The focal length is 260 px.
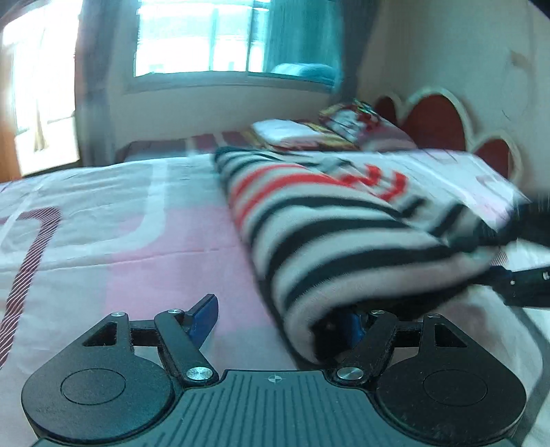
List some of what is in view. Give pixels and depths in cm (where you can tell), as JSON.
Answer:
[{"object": "red headboard", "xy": [436, 120], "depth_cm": 141.7}, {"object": "window", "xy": [193, 37]}, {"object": "bed sheet", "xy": [137, 237], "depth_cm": 23.9}, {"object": "small knit sweater", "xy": [343, 237]}]

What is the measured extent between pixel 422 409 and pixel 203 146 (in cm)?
163.7

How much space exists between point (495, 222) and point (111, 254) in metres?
0.648

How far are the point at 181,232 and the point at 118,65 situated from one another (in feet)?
5.811

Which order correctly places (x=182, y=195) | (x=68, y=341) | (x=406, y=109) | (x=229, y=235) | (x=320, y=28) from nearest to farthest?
(x=68, y=341) → (x=229, y=235) → (x=182, y=195) → (x=406, y=109) → (x=320, y=28)

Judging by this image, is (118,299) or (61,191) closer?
(118,299)

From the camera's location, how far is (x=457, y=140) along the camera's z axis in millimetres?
1303

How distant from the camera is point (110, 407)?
44 millimetres

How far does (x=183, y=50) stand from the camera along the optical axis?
4.668ft

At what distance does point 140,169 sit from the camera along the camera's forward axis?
0.383 meters

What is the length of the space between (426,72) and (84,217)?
86.04 inches

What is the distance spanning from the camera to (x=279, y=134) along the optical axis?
1326mm

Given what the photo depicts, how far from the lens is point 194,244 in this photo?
244 mm

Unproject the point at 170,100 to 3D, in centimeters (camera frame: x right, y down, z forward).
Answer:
(-74.4, -96.4, 149.0)

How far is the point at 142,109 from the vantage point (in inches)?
56.27

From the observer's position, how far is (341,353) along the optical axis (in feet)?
0.454

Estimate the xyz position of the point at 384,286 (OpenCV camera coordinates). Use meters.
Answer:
(0.059, 0.026, 0.129)

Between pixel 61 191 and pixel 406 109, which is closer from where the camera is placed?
pixel 61 191
